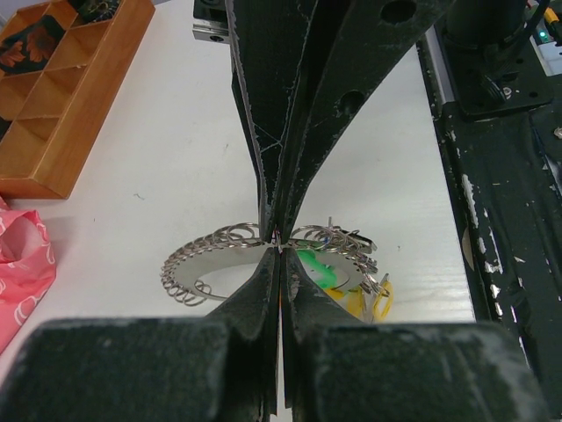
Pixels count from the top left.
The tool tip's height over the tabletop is 13 cm.
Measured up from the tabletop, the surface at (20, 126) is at 4 cm.
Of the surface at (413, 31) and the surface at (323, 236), the surface at (413, 31) is higher.
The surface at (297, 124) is 18 cm above the tabletop.
